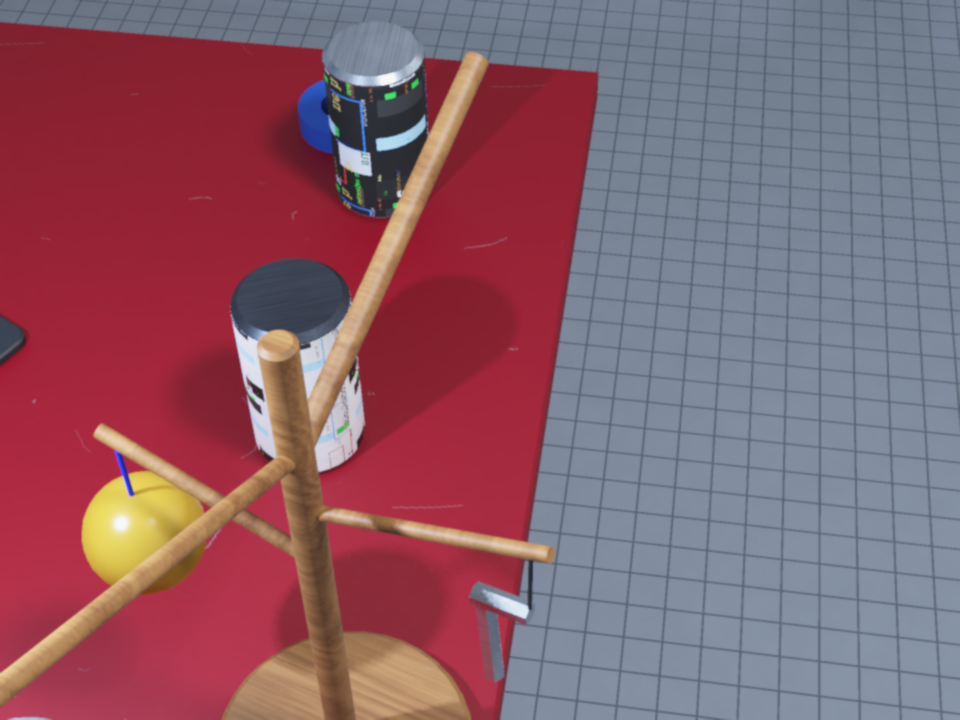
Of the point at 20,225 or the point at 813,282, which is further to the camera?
the point at 813,282

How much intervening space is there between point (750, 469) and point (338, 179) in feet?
2.722

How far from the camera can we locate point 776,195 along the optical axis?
2020mm

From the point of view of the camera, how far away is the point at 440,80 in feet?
3.756

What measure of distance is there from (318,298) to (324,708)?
0.733ft

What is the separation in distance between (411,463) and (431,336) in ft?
0.338

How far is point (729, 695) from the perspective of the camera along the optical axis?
1.528 metres

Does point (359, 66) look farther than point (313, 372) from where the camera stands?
Yes

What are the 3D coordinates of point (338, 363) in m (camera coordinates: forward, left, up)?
(0.596, 0.056, -0.001)

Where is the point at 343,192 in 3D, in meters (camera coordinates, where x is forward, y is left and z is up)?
(1.039, 0.094, 0.115)

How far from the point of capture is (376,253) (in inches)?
24.00

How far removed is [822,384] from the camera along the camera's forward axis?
5.904ft

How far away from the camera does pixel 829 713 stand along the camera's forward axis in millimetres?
1513

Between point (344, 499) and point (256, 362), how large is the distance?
0.109 metres

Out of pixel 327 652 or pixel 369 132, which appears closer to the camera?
pixel 327 652

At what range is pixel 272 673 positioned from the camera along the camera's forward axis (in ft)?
2.607

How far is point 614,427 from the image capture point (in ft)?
5.773
